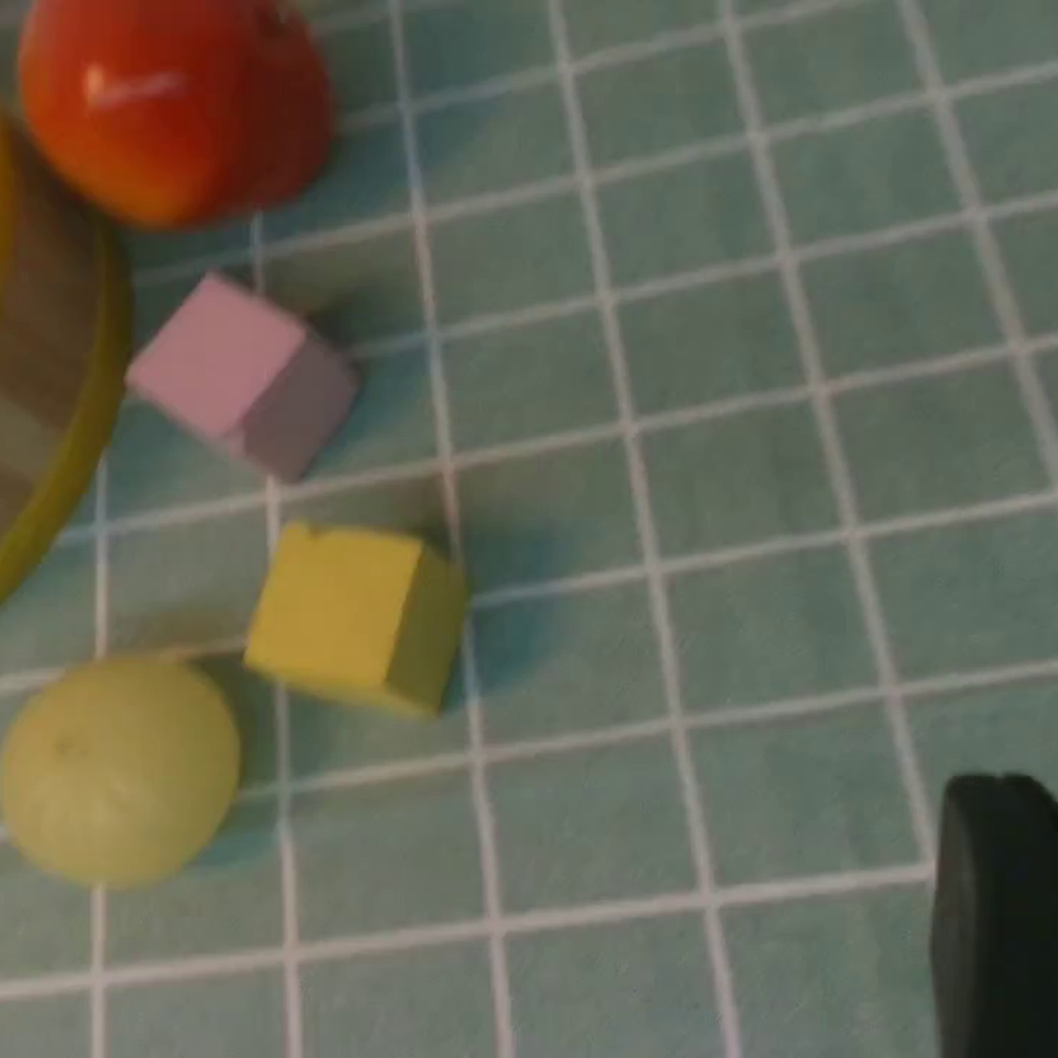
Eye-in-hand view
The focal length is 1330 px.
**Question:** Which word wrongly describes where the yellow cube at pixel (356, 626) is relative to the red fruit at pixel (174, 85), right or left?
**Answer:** left

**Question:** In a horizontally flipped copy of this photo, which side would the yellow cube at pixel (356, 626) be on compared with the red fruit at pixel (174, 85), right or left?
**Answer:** left

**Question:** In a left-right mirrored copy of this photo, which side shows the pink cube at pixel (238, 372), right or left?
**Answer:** right

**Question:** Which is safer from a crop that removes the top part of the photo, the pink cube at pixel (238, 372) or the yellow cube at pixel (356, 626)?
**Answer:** the yellow cube

